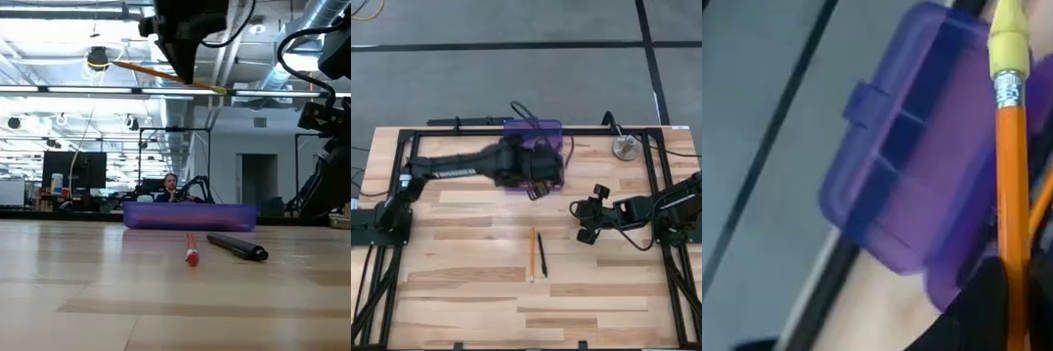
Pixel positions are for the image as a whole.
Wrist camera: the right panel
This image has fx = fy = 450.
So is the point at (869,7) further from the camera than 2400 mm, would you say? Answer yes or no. No.
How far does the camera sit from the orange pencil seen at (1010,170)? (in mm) I'd estimate 97 mm.
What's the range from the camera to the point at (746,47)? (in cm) I'd say 225.1 cm.
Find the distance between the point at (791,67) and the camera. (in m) Its depth is about 2.009 m.
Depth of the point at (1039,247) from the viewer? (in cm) Roughly 30.9 cm from the viewpoint.
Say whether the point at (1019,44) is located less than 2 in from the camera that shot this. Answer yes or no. No.
